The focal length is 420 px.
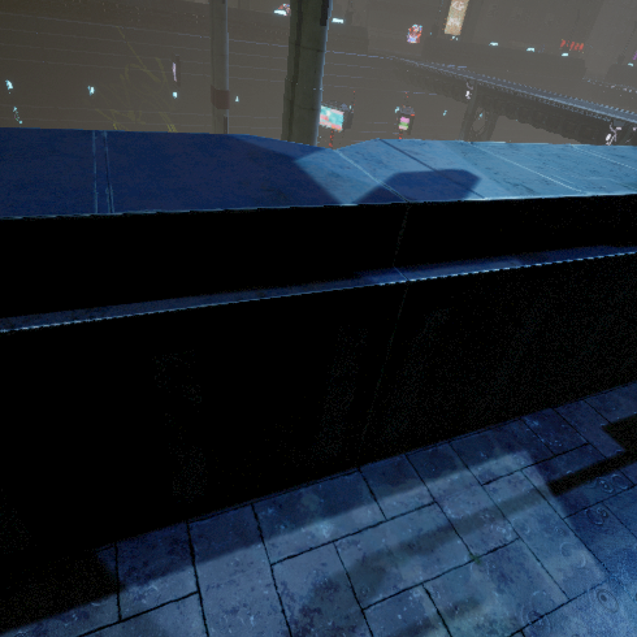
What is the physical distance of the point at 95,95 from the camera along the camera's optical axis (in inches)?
1388

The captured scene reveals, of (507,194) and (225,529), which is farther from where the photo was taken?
(225,529)

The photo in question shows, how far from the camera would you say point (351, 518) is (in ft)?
9.17

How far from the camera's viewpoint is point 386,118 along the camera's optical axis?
1833 inches

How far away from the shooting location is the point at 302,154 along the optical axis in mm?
2517

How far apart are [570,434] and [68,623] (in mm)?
3890

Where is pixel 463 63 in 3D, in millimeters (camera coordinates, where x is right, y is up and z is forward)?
(16009, 28150, 46500)

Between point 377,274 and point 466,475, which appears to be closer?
point 377,274

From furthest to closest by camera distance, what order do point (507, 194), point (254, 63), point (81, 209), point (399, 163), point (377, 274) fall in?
point (254, 63) → point (399, 163) → point (507, 194) → point (377, 274) → point (81, 209)

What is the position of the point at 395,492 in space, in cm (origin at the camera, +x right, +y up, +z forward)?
(56, -126, 299)

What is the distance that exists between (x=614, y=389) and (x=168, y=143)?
464cm

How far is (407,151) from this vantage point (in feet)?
9.49

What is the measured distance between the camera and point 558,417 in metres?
3.81

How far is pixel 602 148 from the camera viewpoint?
3.91 m

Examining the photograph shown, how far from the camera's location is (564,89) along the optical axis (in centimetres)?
5331

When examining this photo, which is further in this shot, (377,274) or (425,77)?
(425,77)

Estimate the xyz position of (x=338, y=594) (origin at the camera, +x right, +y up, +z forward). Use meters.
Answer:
(0.12, -1.62, 2.40)

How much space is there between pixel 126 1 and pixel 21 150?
41.5m

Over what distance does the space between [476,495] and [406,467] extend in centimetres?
54

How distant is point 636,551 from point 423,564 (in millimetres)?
1562

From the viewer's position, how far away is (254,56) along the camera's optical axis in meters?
37.9

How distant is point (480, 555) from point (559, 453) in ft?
4.32

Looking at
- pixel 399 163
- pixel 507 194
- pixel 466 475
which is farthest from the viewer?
pixel 466 475
